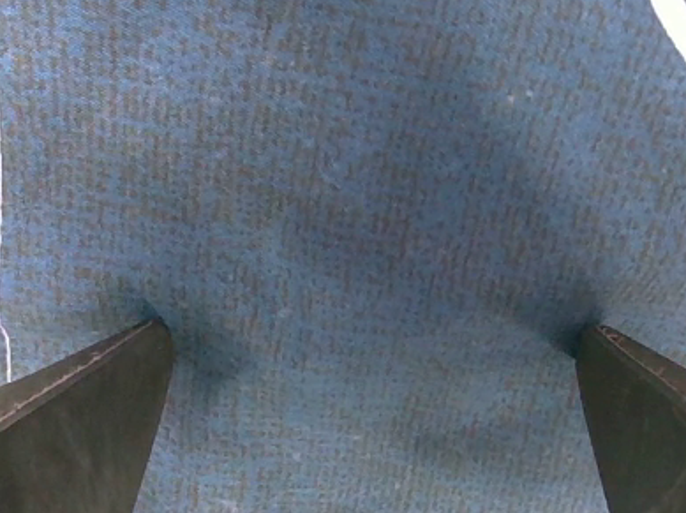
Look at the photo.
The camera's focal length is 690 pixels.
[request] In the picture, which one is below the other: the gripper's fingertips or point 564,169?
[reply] In the picture, the gripper's fingertips are below point 564,169.
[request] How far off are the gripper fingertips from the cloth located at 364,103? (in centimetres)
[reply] Estimated at 5.1 centimetres.
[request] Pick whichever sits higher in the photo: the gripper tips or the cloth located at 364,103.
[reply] The cloth located at 364,103 is higher in the photo.
